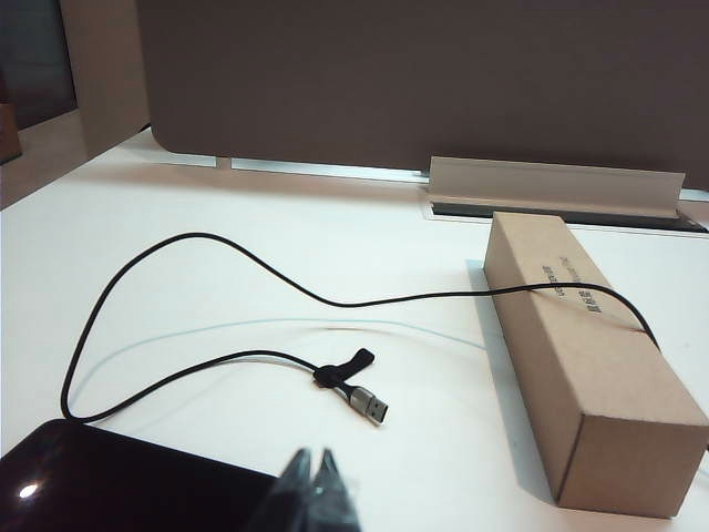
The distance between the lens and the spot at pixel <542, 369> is 32.2 centimeters.
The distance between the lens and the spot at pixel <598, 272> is 40.0 centimeters.
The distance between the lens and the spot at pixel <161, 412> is 32.7 centimeters.
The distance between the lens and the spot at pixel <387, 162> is 77.5 centimeters.
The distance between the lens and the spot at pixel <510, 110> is 72.8 centimeters.
